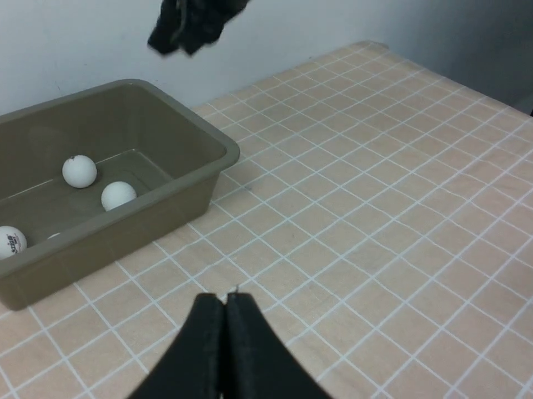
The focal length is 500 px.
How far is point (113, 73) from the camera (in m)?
0.657
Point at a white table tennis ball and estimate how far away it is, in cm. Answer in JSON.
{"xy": [79, 165], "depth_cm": 61.2}
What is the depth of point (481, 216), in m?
0.618
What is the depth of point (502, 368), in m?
0.452
